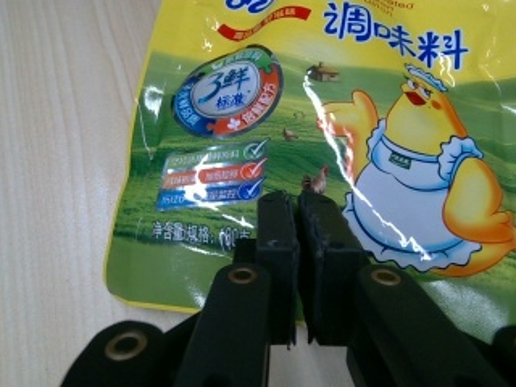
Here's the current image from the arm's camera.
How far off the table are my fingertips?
0.7 inches
